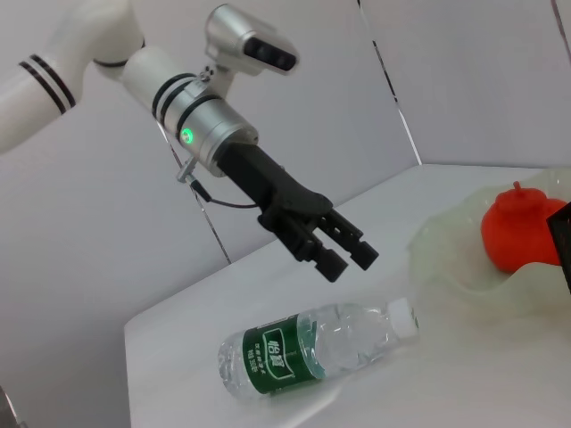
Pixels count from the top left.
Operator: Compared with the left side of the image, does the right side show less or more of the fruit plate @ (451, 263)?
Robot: more
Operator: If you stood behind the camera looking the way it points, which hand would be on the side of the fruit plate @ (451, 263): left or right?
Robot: right
